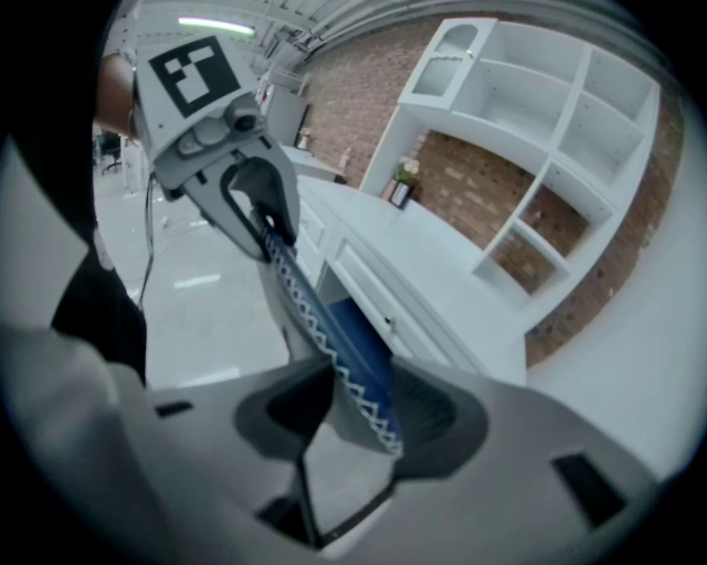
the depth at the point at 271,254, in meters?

0.137m or so.

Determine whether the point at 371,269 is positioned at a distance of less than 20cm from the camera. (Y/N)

N.

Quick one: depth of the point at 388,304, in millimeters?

367mm or so.

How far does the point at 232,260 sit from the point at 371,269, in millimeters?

Around 1161mm.

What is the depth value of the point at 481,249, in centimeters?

Its depth is about 64.9cm.

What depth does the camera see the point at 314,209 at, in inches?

22.5in or so.

